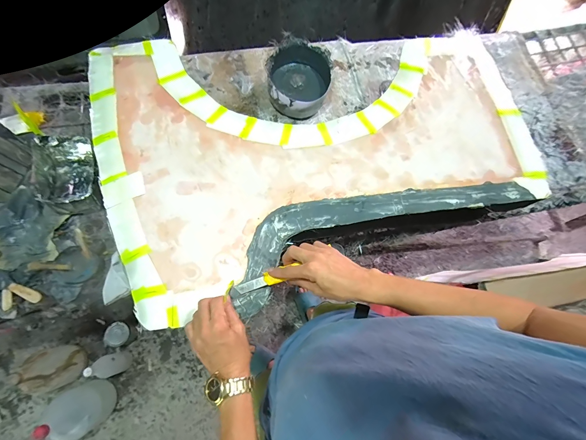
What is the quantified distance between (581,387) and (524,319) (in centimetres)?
19.7

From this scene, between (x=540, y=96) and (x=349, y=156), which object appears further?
(x=540, y=96)

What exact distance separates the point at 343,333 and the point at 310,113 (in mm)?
577

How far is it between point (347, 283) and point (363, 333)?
0.075m

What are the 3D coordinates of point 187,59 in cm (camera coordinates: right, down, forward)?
(-31.7, -48.1, 81.1)

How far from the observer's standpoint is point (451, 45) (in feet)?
2.196

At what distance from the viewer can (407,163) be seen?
573 millimetres

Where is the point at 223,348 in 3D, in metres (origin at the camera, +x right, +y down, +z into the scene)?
(-0.097, 0.179, 0.377)

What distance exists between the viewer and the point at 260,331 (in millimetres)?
1273

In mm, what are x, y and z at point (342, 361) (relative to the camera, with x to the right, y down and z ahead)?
(58, 167, 322)

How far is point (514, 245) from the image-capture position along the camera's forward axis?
153.4 centimetres

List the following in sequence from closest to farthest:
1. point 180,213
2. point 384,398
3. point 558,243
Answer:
point 384,398 → point 180,213 → point 558,243

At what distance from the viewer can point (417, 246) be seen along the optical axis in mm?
927

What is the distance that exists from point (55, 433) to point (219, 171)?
110.4 cm

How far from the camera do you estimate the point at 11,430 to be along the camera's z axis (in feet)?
3.549

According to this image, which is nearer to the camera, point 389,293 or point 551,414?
point 551,414

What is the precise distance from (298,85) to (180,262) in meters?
0.575

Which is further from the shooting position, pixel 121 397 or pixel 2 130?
pixel 121 397

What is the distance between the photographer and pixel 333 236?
2.289 feet

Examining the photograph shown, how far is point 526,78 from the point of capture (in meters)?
0.854

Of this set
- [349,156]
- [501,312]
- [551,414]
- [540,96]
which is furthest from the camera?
[540,96]

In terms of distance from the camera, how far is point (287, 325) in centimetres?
129.8
